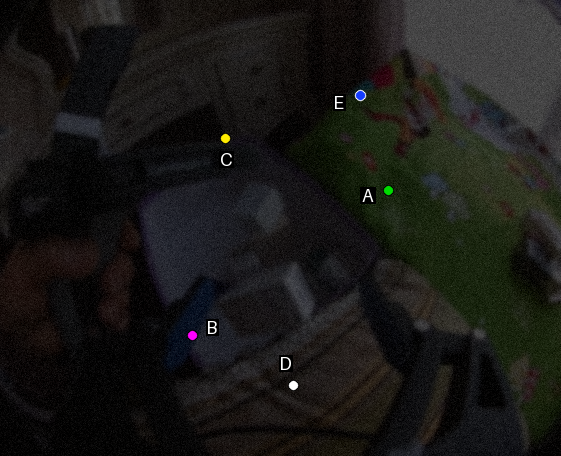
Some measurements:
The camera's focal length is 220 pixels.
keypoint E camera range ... 31.6 cm.
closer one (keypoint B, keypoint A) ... Keypoint B.
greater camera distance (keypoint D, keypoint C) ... Keypoint C.
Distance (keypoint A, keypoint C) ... 51.0 cm.
